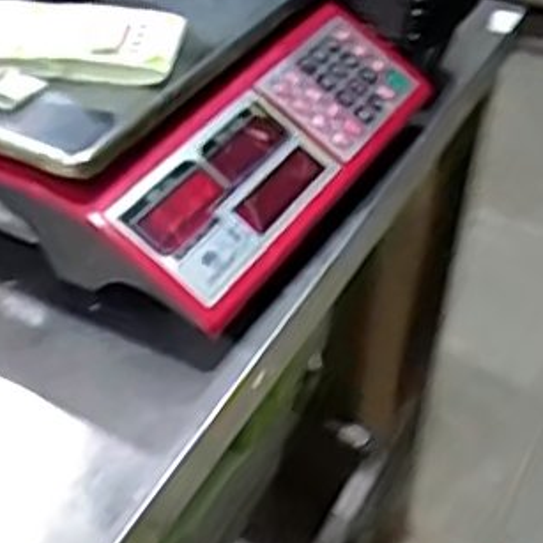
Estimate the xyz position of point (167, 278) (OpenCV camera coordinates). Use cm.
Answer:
(-5.6, 0.4, 55.5)

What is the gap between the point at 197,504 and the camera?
949mm

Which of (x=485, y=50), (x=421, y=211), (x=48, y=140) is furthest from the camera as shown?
(x=421, y=211)

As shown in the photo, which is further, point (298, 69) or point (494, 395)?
point (494, 395)

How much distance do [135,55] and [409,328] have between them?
83.5cm

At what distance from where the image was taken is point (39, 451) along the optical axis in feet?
1.75

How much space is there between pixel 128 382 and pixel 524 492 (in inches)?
42.85

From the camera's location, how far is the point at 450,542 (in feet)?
4.84

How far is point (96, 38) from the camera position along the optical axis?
0.60 meters

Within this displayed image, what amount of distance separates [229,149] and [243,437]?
39.0 cm

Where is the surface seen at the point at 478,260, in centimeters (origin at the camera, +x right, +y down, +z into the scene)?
(41.4, -2.1, 208.4)

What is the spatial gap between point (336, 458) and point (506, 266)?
2.746ft

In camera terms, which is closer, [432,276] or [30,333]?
[30,333]

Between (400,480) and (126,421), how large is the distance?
39.08 inches

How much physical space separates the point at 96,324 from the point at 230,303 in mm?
94

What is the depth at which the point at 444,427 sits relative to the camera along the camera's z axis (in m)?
1.55

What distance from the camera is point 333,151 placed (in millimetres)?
670

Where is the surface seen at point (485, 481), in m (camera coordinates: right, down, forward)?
(0.314, 0.309, 1.534)

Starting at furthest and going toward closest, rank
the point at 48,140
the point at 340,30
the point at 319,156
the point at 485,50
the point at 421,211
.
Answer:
1. the point at 421,211
2. the point at 485,50
3. the point at 340,30
4. the point at 319,156
5. the point at 48,140

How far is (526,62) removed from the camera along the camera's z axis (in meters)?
2.66

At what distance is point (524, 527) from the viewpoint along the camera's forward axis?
1.50m

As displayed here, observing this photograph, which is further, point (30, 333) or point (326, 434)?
point (326, 434)

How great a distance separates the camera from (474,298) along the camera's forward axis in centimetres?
211.2
